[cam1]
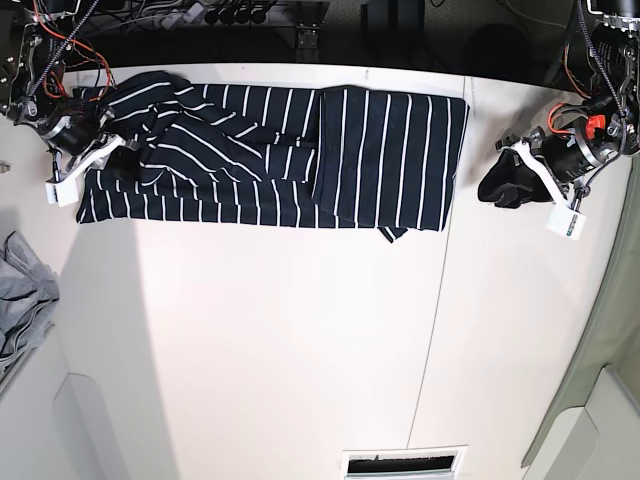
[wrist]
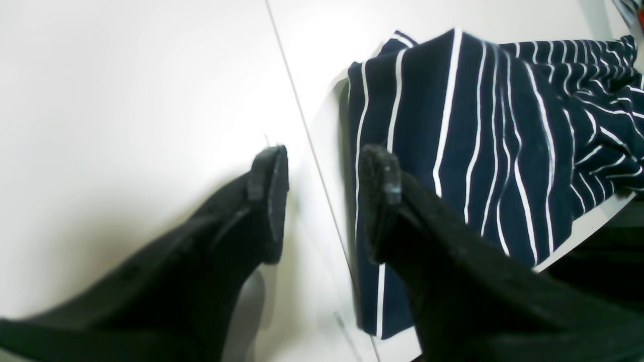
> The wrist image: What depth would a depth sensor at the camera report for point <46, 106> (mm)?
127 mm
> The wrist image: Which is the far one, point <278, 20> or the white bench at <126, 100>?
Point <278, 20>
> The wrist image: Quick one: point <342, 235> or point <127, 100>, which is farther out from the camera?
Point <342, 235>
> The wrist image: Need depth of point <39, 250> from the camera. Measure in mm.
122 mm
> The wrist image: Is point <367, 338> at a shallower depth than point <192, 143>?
No
